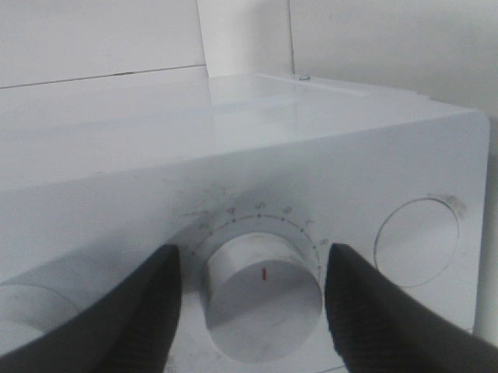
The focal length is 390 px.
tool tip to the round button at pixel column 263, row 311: 1.2 cm
